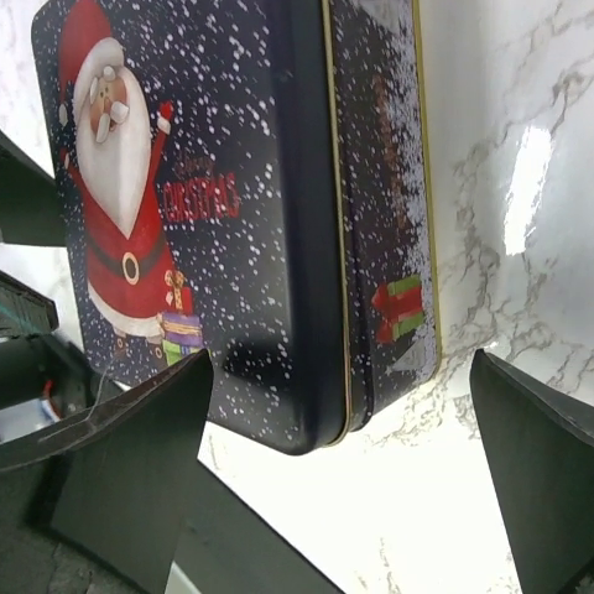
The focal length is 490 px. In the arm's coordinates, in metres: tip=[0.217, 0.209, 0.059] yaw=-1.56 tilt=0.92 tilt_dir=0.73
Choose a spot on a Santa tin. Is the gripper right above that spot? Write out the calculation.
Santa tin: at (239, 142)
Spot straight below the gripper: (339, 365)
Offset right in the picture ≈ -0.017 m
Offset up in the picture ≈ 0.066 m
Picture right, in the arm's axes = (cos(yaw), sin(yaw)) = (cos(-1.56), sin(-1.56)) = (0.011, -1.000)
Picture up, in the arm's axes = (-sin(yaw), cos(yaw)) = (1.000, 0.011)
Move = offset right × picture right + offset up × picture up = -0.017 × (0.011, -1.000) + 0.066 × (1.000, 0.011) = (0.066, 0.018) m
Target = tip + move = (0.217, 0.209) + (0.066, 0.018) = (0.283, 0.227) m
Length of the move = √(0.066² + 0.018²) = 0.068 m
Lined up (within 0.02 m)? 0.068 ≥ 0.02, so no
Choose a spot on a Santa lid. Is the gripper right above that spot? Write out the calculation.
Santa lid: at (88, 46)
Spot straight below the gripper: (339, 365)
Offset right in the picture ≈ -0.108 m
Offset up in the picture ≈ 0.107 m
Picture right, in the arm's axes = (cos(yaw), sin(yaw)) = (cos(-1.56), sin(-1.56)) = (0.011, -1.000)
Picture up, in the arm's axes = (-sin(yaw), cos(yaw)) = (1.000, 0.011)
Move = offset right × picture right + offset up × picture up = -0.108 × (0.011, -1.000) + 0.107 × (1.000, 0.011) = (0.106, 0.109) m
Target = tip + move = (0.217, 0.209) + (0.106, 0.109) = (0.323, 0.318) m
Length of the move = √(0.106² + 0.109²) = 0.152 m
Lined up (within 0.02 m)? 0.152 ≥ 0.02, so no
